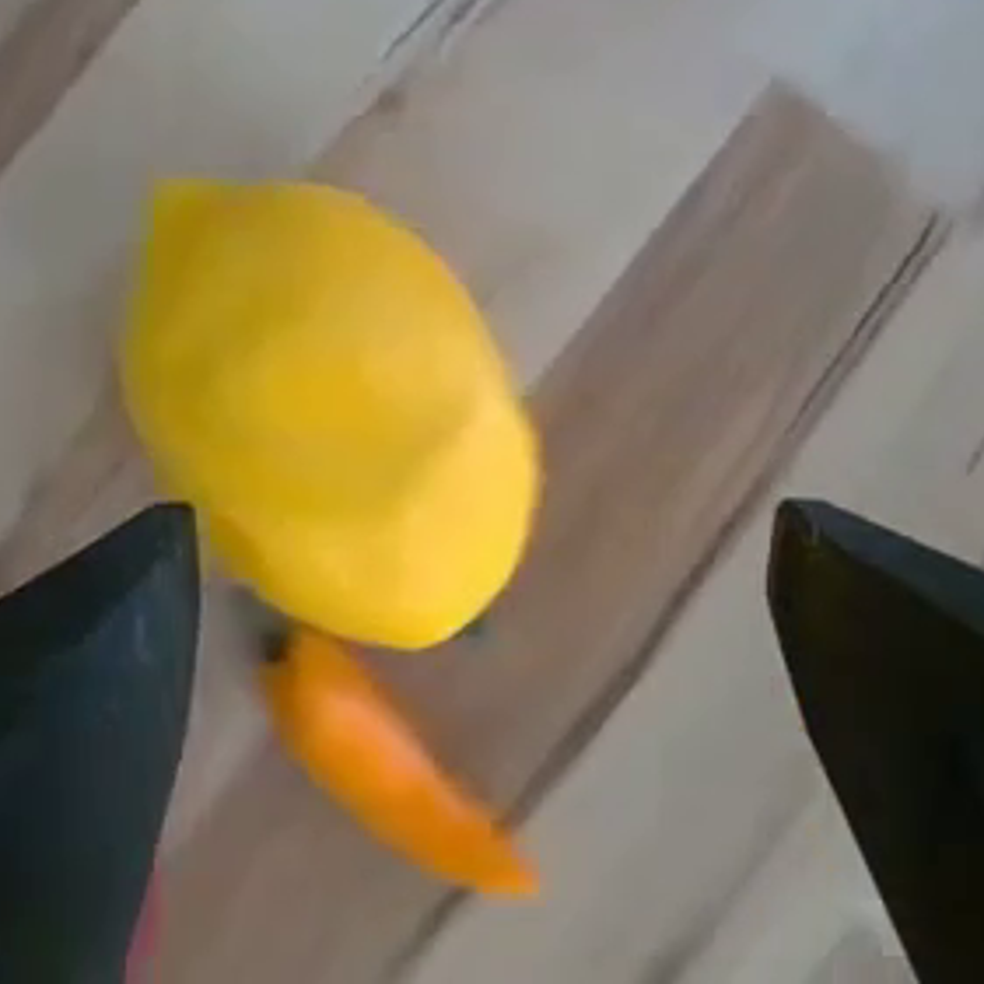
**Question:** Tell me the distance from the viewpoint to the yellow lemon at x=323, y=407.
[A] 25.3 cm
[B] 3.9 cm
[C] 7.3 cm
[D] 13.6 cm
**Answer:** D

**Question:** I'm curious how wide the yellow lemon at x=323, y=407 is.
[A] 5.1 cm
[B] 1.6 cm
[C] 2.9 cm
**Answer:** A

